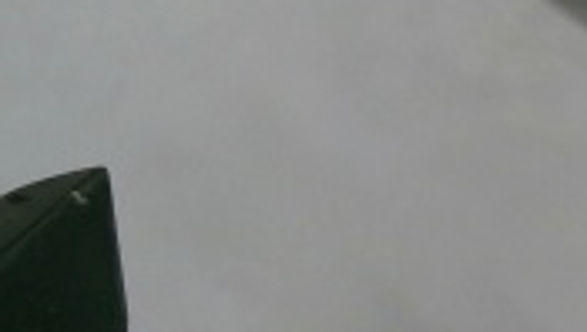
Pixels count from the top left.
What's the depth of the spot at (293, 330) in this frame? Roughly is fine.
17 cm
From this vantage point, how far off is the spot at (239, 162)? Roughly is fine.
19 cm
I'd like the distance from the camera to the spot at (286, 112). Roughly is fine.
20 cm
depth from camera for the spot at (273, 326)
Roughly is fine.
17 cm
Along the viewing direction, how far away is the spot at (561, 172)? Roughly is fine.
18 cm
Please tell me the depth of the spot at (246, 142) as seen from the camera. Roughly is fine.
19 cm
